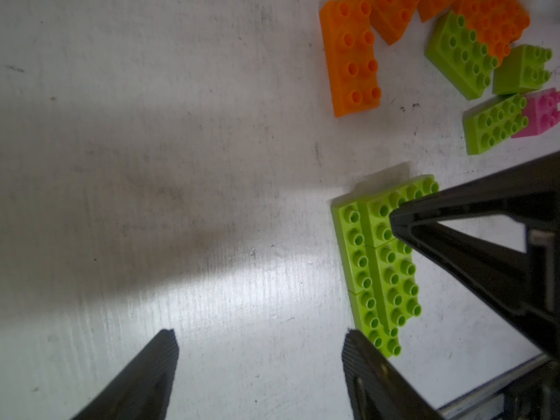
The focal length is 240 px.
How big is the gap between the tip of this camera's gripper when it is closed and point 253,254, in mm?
63

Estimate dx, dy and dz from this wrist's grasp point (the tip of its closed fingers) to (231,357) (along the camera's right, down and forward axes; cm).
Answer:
(-2.5, 4.1, 5.9)

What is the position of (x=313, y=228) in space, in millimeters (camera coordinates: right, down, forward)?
(23, 12, 169)

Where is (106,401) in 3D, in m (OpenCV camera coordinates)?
(-0.045, 0.046, 0.057)

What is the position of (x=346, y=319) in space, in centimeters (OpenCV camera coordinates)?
(5.1, 8.0, 18.9)

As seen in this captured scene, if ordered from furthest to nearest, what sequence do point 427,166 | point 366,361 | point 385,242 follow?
1. point 427,166
2. point 385,242
3. point 366,361

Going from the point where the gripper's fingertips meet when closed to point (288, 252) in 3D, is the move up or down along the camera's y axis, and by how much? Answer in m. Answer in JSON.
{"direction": "up", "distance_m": 0.022}

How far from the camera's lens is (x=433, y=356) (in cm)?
23.6

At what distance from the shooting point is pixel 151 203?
125 millimetres

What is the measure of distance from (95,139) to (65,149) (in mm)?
14

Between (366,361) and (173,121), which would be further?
(173,121)

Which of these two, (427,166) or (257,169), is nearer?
(257,169)

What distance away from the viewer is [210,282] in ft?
0.470

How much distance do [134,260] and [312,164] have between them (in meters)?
0.123

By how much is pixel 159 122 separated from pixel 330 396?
223 mm

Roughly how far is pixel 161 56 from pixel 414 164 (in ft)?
0.637

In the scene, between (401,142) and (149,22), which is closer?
(149,22)

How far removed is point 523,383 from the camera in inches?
11.75

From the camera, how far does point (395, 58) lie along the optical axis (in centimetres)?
18.1

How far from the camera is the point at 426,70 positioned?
19.5cm

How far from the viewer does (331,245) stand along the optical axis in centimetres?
17.7

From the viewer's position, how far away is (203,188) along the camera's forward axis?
0.136m

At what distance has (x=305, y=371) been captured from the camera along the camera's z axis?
17.9 cm

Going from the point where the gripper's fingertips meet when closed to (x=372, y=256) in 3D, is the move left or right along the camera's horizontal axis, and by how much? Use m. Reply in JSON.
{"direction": "right", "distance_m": 0.073}

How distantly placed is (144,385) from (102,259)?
7.9cm

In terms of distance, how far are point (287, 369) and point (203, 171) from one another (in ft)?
0.474

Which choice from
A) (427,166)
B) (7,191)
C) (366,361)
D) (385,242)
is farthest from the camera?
(427,166)
